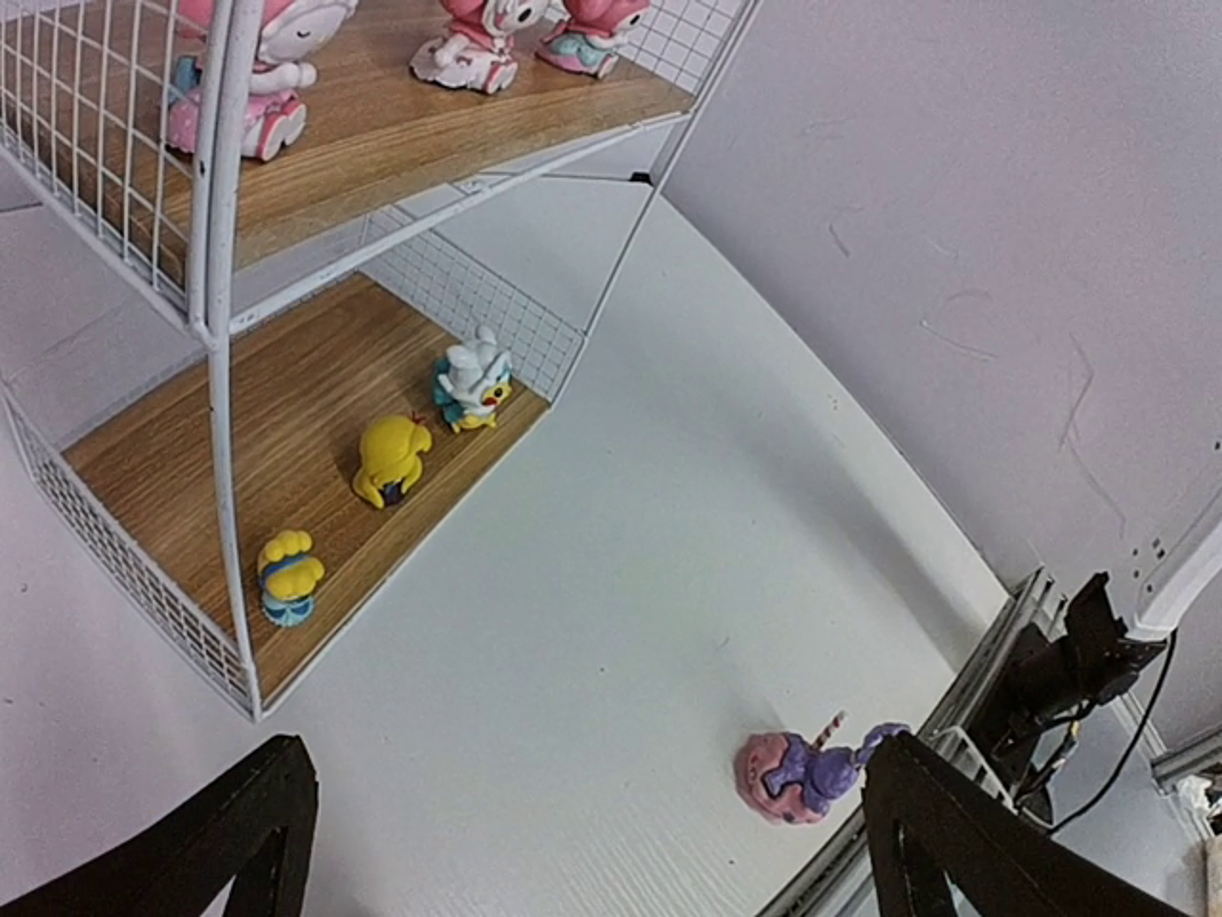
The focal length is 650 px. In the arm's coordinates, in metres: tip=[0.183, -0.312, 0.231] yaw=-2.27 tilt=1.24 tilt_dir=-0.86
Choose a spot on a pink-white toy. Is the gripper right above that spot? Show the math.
Pink-white toy: pixel (298, 27)
Going straight down, the gripper lands at: (380, 877)
Error right in the image ≈ -0.092 m
Error up in the image ≈ 0.108 m
Image right, in the arm's axes = (cos(yaw), sin(yaw)) = (cos(-2.27), sin(-2.27)) = (-0.644, -0.765)
Image up, in the arm's axes = (-sin(yaw), cos(yaw)) = (0.765, -0.644)
Move = error right * image right + error up * image up = -0.092 * (-0.644, -0.765) + 0.108 * (0.765, -0.644) = (0.142, 0.001) m
Target = tip + move = (0.183, -0.312) + (0.142, 0.001) = (0.325, -0.311) m
Length of the move = sqrt(0.142^2 + 0.001^2) = 0.142 m
Lined up (within 0.02 m)? 0.142 >= 0.02, so no
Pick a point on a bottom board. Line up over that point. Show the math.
Bottom board: pixel (346, 362)
Going straight down, the gripper lands at: (380, 877)
Error right in the image ≈ -0.086 m
Error up in the image ≈ 0.306 m
Image right, in the arm's axes = (cos(yaw), sin(yaw)) = (cos(-2.27), sin(-2.27)) = (-0.644, -0.765)
Image up, in the arm's axes = (-sin(yaw), cos(yaw)) = (0.765, -0.644)
Move = error right * image right + error up * image up = -0.086 * (-0.644, -0.765) + 0.306 * (0.765, -0.644) = (0.289, -0.131) m
Target = tip + move = (0.183, -0.312) + (0.289, -0.131) = (0.472, -0.443) m
Length of the move = sqrt(0.289^2 + (-0.131)^2) = 0.317 m
Lined up before moving (within 0.02 m)? 0.317 >= 0.02, so no
